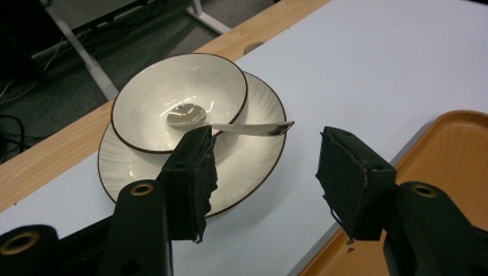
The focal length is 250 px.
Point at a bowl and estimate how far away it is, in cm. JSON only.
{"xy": [198, 78], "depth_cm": 24.5}
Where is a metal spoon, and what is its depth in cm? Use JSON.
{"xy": [187, 116], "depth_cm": 24.5}
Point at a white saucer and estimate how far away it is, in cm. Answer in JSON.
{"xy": [128, 165], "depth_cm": 24.1}
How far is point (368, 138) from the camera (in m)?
0.245
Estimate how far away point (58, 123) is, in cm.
126.7
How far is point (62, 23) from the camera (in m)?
1.258
